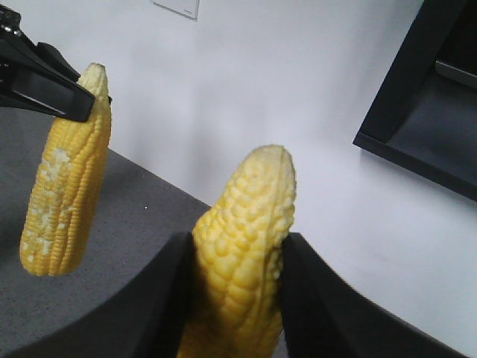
Q: Guess how far the plain yellow corn cob near (x=65, y=193) is from the lens. Use centimeters. Digits only.
A: 29.4
Q: The length of the plain yellow corn cob near (x=65, y=193) is what in centimeters? Digits only.
A: 17.8
